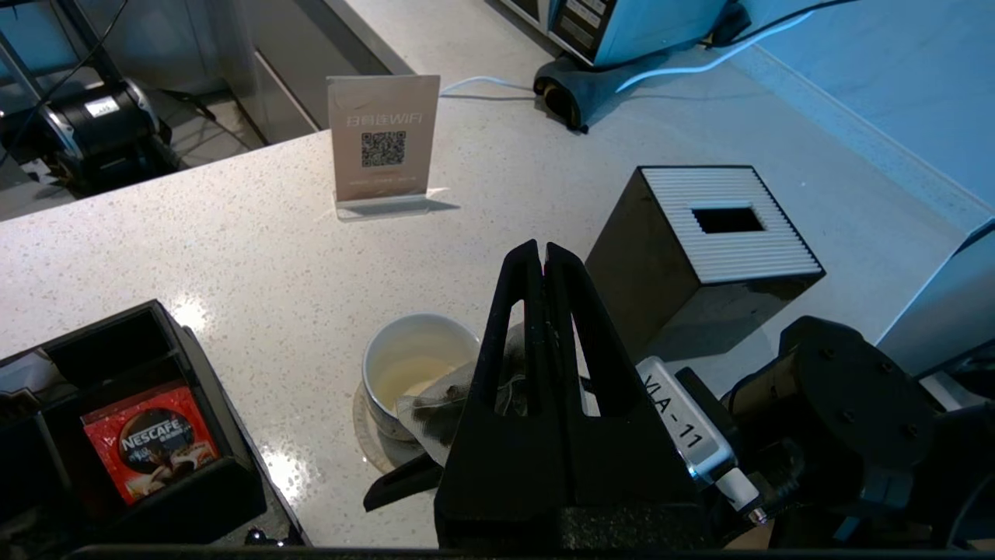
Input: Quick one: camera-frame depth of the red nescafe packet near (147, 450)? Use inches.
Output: approx. 13.1 in
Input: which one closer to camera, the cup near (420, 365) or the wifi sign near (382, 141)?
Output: the cup
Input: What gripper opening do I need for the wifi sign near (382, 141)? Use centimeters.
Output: approx. 9.8 cm
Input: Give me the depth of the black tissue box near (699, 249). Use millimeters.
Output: approx. 417 mm
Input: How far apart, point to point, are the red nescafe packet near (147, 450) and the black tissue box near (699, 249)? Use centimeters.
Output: approx. 43.2 cm
